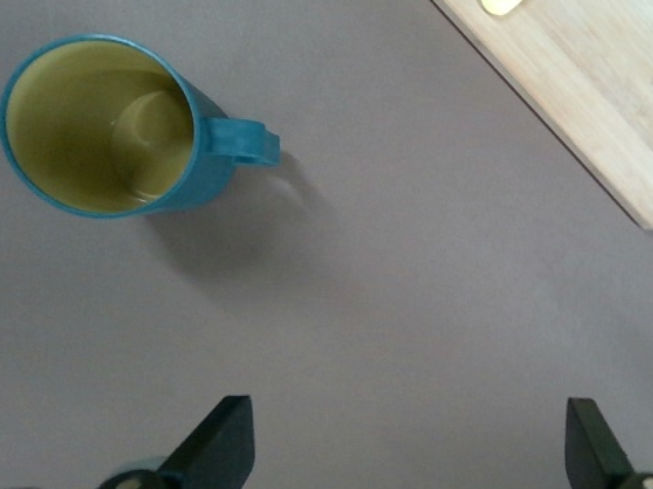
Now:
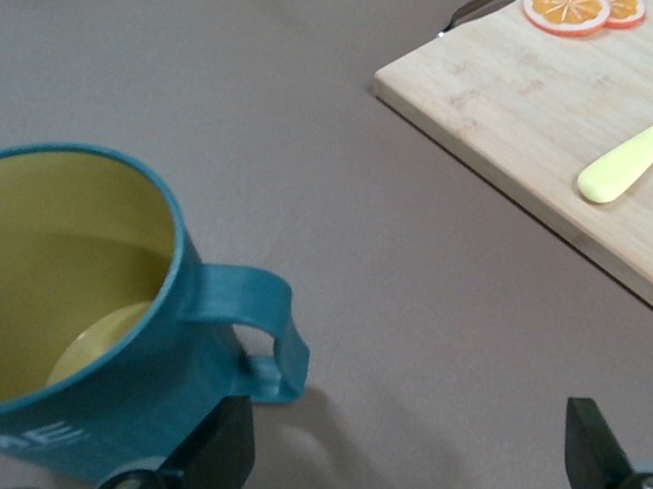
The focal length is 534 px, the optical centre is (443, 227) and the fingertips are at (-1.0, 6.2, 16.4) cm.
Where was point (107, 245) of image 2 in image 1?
[126, 71]
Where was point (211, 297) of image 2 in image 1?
[221, 143]
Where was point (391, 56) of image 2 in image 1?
out of view
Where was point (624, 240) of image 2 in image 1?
[508, 48]
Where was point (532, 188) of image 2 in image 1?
out of view
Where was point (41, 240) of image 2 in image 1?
[85, 78]
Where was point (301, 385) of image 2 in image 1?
[277, 160]
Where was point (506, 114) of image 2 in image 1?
out of view
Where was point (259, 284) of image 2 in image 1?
[248, 131]
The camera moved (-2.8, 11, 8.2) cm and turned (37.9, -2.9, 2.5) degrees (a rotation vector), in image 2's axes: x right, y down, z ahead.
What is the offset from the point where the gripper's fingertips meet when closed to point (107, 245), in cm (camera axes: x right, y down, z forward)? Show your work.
Match in image 1: (126, 71)
Lens distortion: small
With the camera's turn undone = (126, 71) rotated by (-37.9, 2.9, -2.5) degrees = (152, 452)
Shift in y = 452 - 245 = 207 px
Pixels from centre = 452 - 227 = 225 px
Depth = (focal length * move down - pixels from centre * move ahead) / shift = (534 * 11 - 225 * 8.2) / 207 = (5874 - 1845) / 207 = 4029 / 207 = 19.5 cm
Right of the camera = (x - centre x) * depth / focal length = (107 - 443) * 19.5 / 534 = -12.3 cm
Down from the camera = (y - centre y) * depth / focal length = (245 - 227) * 19.5 / 534 = 0.7 cm
Offset = (right, down, depth) - fingertips = (-12.3, 0.7, 19.5) - (-1.0, 6.2, 16.4) = (-11.3, -5.5, 3.1) cm
Is that point where the fingertips would close? no
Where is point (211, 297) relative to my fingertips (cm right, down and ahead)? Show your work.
Match in image 1: (221, 143)
Lens distortion: small
With the camera's turn undone = (221, 143) rotated by (-37.9, 2.9, -2.5) degrees = (230, 532)
Shift in y = 532 - 297 = 235 px
Pixels from centre = 532 - 227 = 305 px
Depth = (focal length * move down - pixels from centre * move ahead) / shift = (534 * 11 - 305 * 8.2) / 235 = (5874 - 2501) / 235 = 3373 / 235 = 14.4 cm
Right of the camera = (x - centre x) * depth / focal length = (211 - 443) * 14.4 / 534 = -6.3 cm
Down from the camera = (y - centre y) * depth / focal length = (297 - 227) * 14.4 / 534 = 1.9 cm
Offset = (right, down, depth) - fingertips = (-6.3, 1.9, 14.4) - (-1.0, 6.2, 16.4) = (-5.3, -4.3, -2.0) cm
Is that point where the fingertips would close? no
